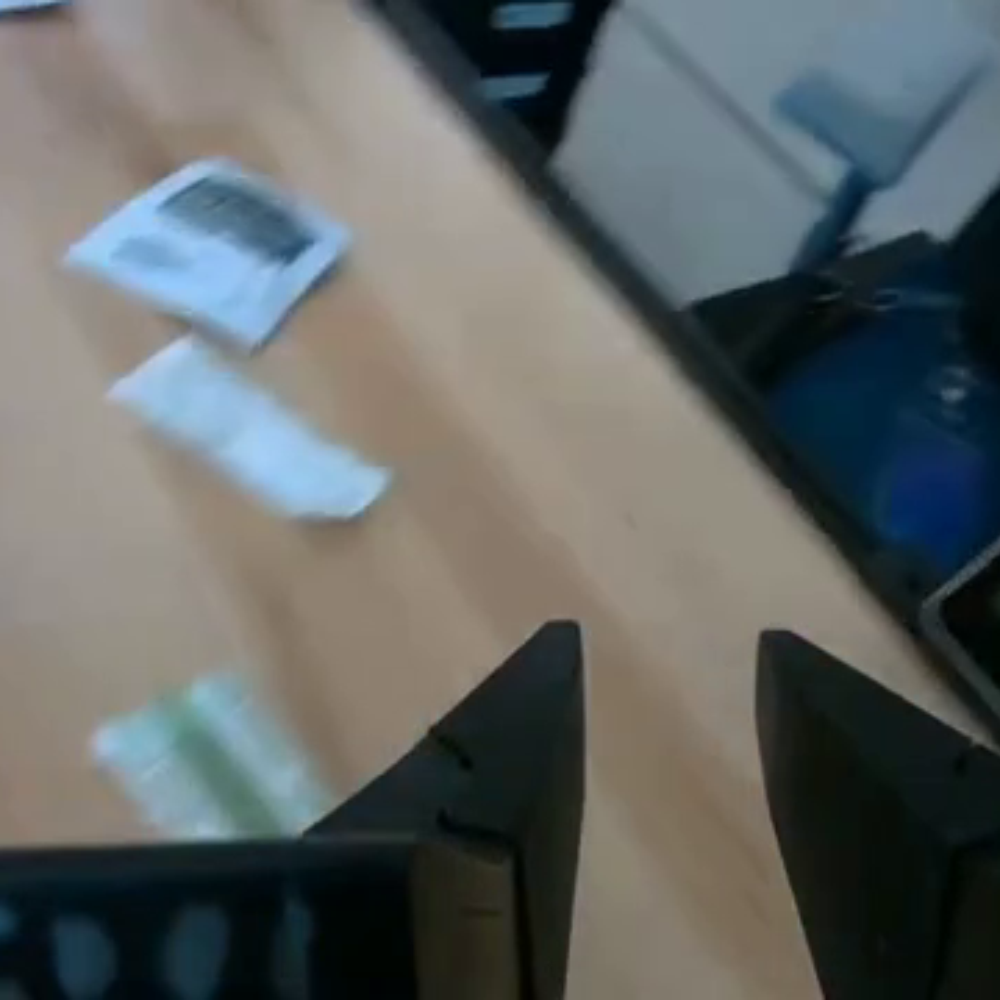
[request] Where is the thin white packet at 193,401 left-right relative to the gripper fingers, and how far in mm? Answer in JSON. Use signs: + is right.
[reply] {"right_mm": -101}
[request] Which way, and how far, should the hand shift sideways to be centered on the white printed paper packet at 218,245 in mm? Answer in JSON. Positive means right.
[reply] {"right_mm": -108}
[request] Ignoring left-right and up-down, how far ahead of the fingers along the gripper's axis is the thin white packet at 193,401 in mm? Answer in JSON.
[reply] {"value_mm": 98}
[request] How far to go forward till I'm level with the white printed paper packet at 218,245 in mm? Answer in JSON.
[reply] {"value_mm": 139}
